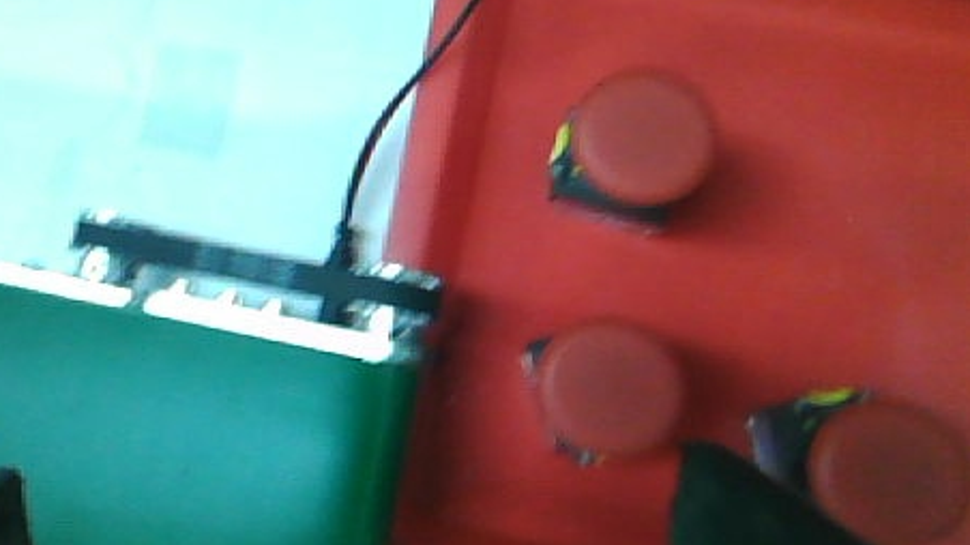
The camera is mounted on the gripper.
Prompt: The red tray located at <863, 18> would vanish from the frame earliest under a pan in which direction, left or right?
Response: left

Prompt: Which side, left or right, should the arm veer to avoid clipping the red tray located at <863, 18>?
Response: left

